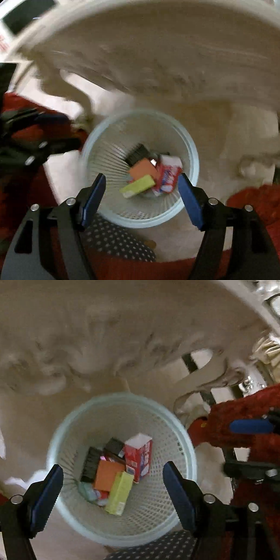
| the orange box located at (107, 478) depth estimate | 341 mm. |
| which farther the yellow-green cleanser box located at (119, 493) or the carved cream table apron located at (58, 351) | The yellow-green cleanser box. |
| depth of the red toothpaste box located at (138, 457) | 344 mm. |
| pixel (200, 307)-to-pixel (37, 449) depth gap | 247 mm. |
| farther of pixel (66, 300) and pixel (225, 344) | Pixel (225, 344). |
